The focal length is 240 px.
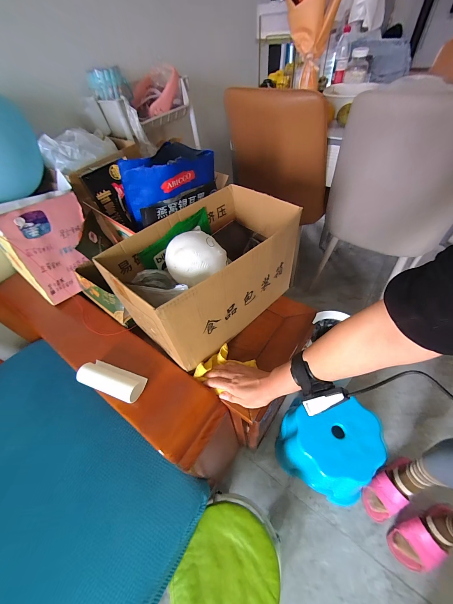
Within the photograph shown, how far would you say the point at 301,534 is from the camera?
747mm

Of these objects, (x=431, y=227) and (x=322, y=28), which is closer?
(x=431, y=227)

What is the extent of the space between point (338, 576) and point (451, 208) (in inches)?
45.54

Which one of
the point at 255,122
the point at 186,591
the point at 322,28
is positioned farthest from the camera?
the point at 322,28

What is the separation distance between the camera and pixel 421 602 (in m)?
0.640

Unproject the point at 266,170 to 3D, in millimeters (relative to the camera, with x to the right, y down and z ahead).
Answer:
(152, -500, 892)

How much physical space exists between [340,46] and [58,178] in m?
1.488

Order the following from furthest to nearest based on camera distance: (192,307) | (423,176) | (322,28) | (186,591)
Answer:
(322,28), (423,176), (186,591), (192,307)

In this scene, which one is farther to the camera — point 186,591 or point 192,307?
point 186,591

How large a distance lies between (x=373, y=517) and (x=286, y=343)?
0.691 meters

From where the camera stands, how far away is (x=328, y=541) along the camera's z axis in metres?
0.730

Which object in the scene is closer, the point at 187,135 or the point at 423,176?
the point at 423,176

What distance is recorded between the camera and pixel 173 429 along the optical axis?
0.433 metres

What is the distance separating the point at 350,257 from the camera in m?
1.485

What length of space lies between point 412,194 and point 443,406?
81.0 cm

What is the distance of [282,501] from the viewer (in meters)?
0.796

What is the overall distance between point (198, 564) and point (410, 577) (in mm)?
615

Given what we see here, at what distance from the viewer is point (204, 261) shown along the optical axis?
1.384ft

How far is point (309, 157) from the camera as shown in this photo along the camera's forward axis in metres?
0.872

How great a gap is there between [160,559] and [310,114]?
128.9cm

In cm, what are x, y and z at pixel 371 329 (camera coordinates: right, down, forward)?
(18.6, 3.6, 30.1)

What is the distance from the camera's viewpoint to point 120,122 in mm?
684

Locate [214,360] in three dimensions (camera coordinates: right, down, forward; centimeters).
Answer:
(-2.7, 13.0, 52.5)
